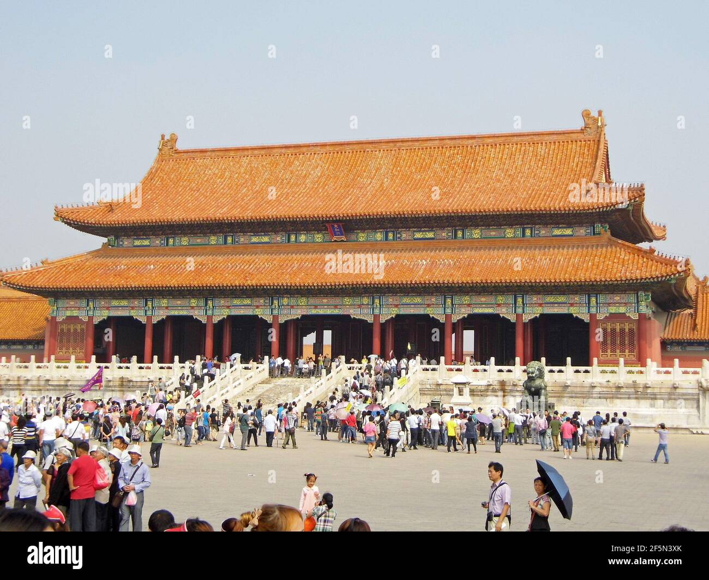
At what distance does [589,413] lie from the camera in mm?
37000

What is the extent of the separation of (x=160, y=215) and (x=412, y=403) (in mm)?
20238

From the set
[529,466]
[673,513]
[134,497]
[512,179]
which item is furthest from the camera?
[512,179]

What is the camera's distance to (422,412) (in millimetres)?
31422

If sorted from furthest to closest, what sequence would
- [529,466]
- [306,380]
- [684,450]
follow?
[306,380] → [684,450] → [529,466]

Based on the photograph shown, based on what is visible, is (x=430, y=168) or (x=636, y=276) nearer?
(x=636, y=276)

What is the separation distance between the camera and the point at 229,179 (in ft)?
178

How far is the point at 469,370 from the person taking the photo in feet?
125

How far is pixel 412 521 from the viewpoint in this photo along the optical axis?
1538 cm

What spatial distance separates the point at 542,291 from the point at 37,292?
2432 centimetres

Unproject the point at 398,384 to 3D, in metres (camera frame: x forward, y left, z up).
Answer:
(35.47, -1.57, -3.39)

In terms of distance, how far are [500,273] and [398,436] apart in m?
18.8

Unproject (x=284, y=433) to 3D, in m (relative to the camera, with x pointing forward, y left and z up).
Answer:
(28.81, 2.02, -4.16)

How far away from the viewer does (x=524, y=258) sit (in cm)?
4500

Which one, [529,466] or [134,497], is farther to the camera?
[529,466]

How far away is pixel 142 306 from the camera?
159ft

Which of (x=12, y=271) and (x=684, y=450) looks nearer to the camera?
(x=684, y=450)

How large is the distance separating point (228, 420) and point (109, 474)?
48.7 ft

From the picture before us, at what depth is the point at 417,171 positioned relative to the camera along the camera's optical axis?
169 feet

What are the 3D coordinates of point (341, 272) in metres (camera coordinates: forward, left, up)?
(46.97, 0.61, 0.84)

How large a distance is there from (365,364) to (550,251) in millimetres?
11386

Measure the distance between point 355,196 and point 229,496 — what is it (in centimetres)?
3361

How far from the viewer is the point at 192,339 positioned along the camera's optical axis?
5238 centimetres
